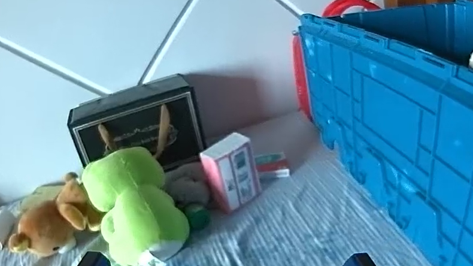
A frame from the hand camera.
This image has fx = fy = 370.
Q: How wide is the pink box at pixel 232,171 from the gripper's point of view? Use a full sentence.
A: The real width of the pink box at pixel 232,171 is roughly 3.6 inches.
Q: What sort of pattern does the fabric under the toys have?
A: The fabric has a pattern of thin stripes.
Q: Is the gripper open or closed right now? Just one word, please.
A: Open
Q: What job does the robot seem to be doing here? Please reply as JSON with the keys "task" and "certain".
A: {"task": "possibly tidying toys and boxes into the blue crate", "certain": false}
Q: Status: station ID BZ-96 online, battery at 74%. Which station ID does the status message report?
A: The status message reports station ID BZ-96.
